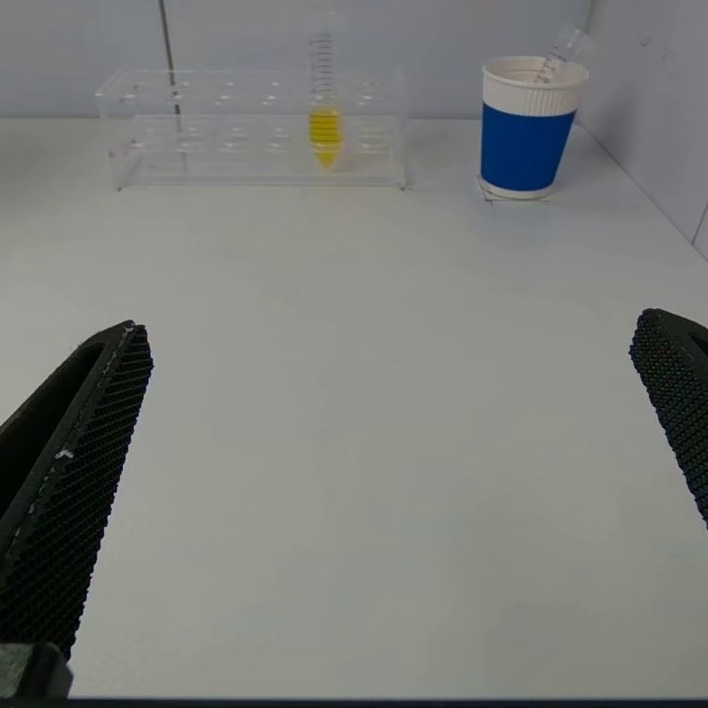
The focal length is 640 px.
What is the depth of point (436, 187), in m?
0.52
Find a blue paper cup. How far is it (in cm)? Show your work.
Pixel: (527, 106)
Endpoints: (532, 197), (536, 57)
Apparent size = sqrt((536 - 532)**2 + (197 - 57)**2) = 140 px
Physical size ~ 10.8 cm
Depth = focal length * physical size / apparent size = 640 * 10.8 / 140 = 49.4 cm
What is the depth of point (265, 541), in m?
0.26
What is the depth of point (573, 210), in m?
0.49
